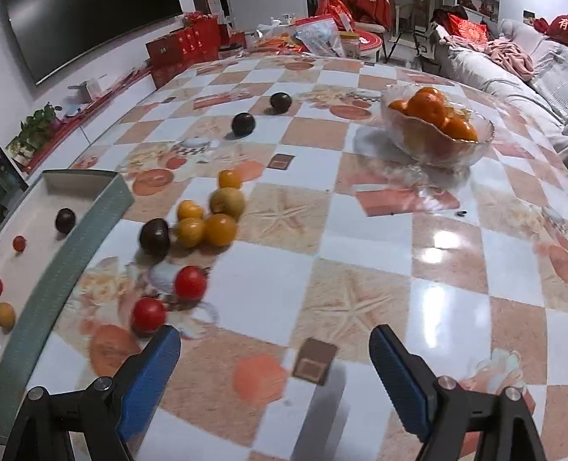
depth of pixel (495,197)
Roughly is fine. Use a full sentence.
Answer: The distance between the camera and pixel (495,197) comes out to 200 millimeters.
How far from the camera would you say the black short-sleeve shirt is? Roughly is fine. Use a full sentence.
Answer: I can't tell, because I don't see any black short-sleeve shirt.
